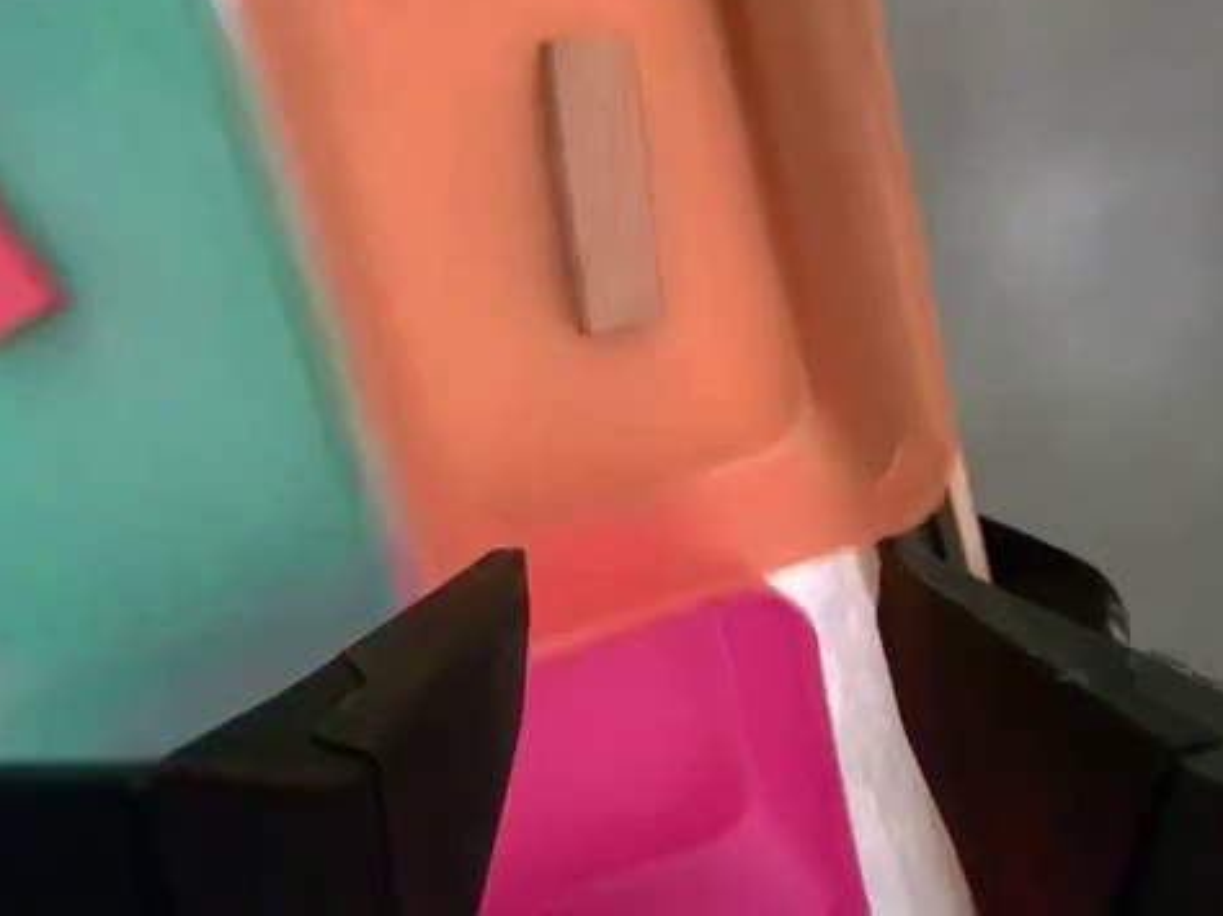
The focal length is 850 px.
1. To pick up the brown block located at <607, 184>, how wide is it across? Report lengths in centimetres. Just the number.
2.6
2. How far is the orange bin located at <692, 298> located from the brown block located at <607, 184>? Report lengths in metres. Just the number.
0.042
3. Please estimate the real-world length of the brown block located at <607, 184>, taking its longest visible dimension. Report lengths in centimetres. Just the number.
7.8
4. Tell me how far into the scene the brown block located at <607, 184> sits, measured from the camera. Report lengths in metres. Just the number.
0.231
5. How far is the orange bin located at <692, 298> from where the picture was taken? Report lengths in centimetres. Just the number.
25.1
